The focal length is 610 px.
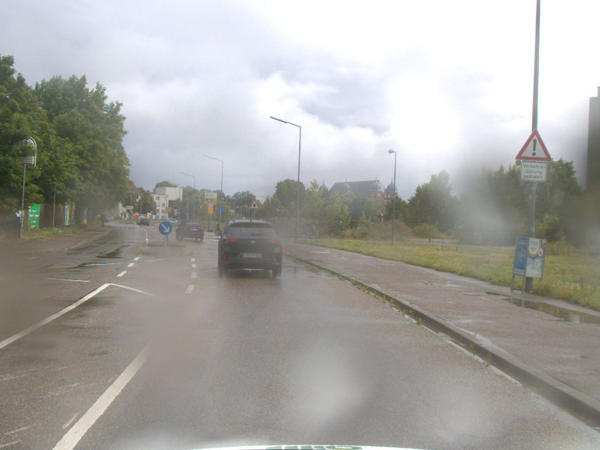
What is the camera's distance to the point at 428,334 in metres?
8.68

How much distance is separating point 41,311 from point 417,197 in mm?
47055

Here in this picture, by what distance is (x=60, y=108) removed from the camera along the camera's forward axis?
5318 centimetres

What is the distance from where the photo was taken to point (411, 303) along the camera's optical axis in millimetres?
11521

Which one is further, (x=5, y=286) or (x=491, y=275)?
(x=491, y=275)

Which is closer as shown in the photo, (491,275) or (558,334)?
(558,334)

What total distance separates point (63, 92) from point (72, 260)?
1458 inches

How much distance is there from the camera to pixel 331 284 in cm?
1601

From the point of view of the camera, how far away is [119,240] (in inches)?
991

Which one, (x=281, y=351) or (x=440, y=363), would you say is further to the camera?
(x=281, y=351)

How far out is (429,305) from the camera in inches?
438

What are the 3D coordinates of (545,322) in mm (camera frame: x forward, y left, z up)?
(9709, -3878, -1468)

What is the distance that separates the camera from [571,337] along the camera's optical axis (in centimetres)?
832

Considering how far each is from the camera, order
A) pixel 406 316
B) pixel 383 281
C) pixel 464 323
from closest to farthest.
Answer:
pixel 464 323 < pixel 406 316 < pixel 383 281

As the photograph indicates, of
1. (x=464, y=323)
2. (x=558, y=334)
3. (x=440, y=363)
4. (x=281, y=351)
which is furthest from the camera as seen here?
(x=464, y=323)

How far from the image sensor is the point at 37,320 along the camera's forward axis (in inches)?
366

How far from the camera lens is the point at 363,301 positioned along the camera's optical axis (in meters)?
12.4

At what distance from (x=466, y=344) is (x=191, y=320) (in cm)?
434

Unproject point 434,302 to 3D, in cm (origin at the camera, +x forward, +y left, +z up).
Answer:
(1168, -257, -142)

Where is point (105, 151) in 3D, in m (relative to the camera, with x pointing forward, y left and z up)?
(54.98, 17.81, 6.45)

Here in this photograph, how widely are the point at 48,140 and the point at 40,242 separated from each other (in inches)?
435

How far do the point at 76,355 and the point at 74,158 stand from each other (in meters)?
36.8

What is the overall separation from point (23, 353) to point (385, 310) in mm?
6341
